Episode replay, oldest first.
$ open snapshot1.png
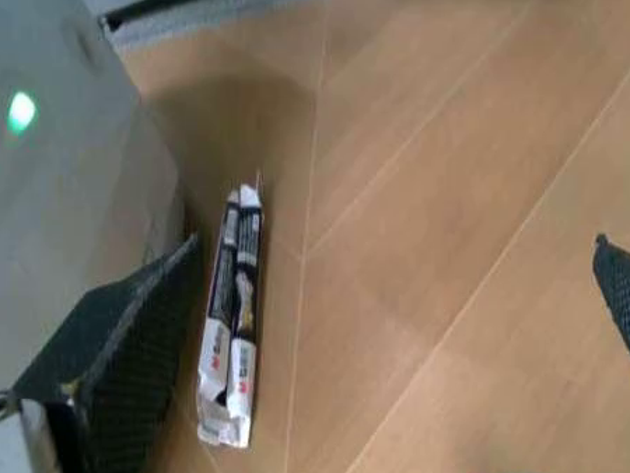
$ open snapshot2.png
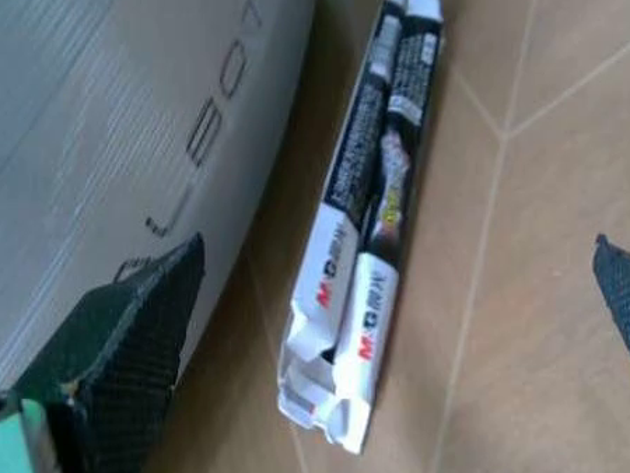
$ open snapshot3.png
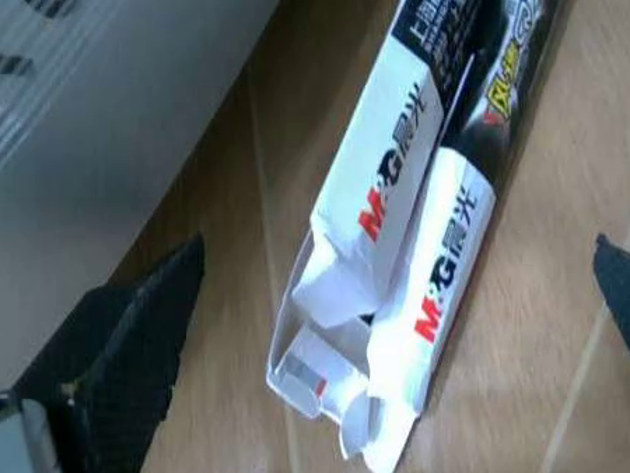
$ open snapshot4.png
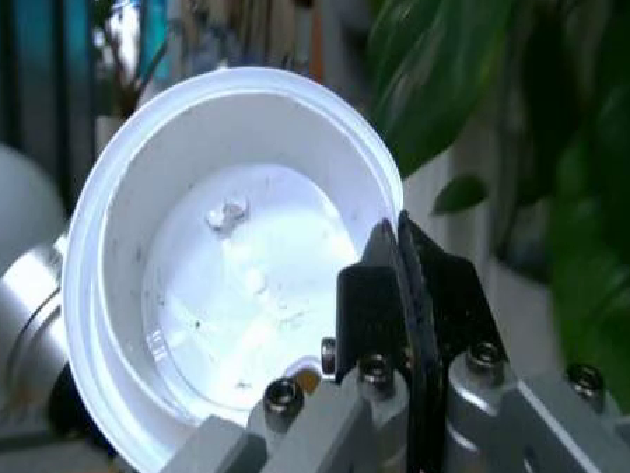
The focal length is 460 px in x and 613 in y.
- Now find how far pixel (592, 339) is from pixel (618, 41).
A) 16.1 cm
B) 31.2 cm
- A) 16.1 cm
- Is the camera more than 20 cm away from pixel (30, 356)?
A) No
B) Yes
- B) Yes
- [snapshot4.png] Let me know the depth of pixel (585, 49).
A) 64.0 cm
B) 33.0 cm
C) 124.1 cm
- B) 33.0 cm
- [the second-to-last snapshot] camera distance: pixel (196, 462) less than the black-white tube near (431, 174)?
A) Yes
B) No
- B) No
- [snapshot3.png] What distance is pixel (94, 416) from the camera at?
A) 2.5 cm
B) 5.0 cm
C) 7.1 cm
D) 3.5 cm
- C) 7.1 cm
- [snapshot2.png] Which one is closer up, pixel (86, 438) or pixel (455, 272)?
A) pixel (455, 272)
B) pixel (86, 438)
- B) pixel (86, 438)
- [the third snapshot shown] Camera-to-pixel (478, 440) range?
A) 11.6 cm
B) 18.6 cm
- A) 11.6 cm
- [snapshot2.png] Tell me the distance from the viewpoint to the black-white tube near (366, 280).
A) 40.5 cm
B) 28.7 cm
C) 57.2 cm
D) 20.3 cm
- D) 20.3 cm
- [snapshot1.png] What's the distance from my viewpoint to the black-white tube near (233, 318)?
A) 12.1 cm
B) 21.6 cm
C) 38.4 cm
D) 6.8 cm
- C) 38.4 cm
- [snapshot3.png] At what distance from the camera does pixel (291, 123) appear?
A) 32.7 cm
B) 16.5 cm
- B) 16.5 cm
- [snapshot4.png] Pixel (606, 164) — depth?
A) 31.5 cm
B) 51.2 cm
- A) 31.5 cm
